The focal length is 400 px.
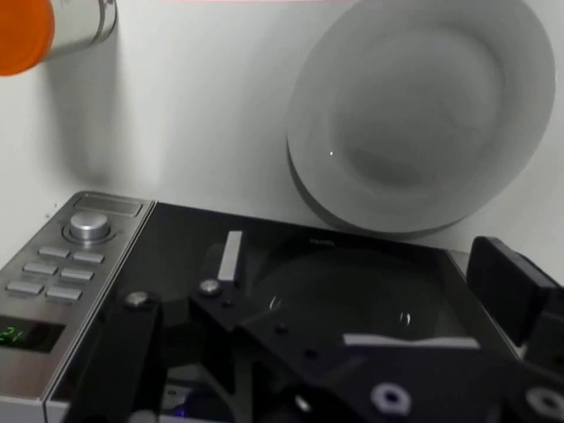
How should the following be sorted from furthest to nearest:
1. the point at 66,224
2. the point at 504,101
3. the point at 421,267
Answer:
the point at 421,267 → the point at 504,101 → the point at 66,224

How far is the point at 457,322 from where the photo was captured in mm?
349

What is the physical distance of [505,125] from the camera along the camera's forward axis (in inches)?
15.16

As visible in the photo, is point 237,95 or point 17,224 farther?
point 17,224

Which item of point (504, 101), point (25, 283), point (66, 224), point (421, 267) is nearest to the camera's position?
point (25, 283)

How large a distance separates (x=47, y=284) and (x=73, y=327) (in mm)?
50

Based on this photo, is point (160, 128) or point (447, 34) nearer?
point (447, 34)

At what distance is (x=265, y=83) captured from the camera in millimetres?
377

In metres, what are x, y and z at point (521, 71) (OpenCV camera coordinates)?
(0.208, -0.122, 0.360)

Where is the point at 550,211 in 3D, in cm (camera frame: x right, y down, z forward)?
(28.9, 0.0, 44.7)

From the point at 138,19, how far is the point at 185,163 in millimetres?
137

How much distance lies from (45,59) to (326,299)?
0.270 meters

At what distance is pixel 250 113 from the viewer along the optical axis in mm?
389

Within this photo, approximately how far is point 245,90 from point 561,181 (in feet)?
1.115

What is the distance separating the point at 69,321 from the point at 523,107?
41.0 centimetres

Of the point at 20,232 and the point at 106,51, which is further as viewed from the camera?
the point at 20,232

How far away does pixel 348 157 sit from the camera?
40.5cm

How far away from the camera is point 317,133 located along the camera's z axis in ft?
1.274

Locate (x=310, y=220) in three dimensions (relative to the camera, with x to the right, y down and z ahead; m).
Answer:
(0.031, 0.009, 0.447)

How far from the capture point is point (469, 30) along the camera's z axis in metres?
0.349

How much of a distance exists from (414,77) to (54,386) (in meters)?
0.364

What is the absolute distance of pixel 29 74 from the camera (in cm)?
36.4

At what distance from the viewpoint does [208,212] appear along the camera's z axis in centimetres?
42.2
